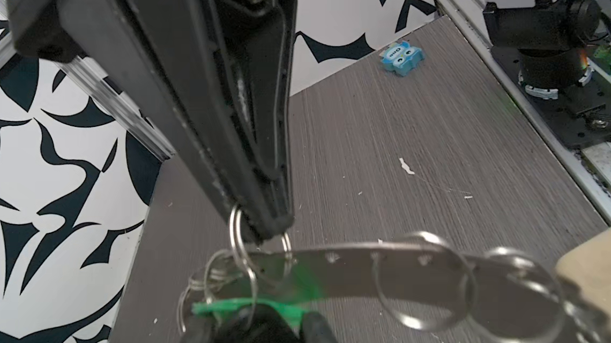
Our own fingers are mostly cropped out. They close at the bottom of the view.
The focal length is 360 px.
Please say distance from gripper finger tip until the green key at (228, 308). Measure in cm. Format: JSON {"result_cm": 1.0}
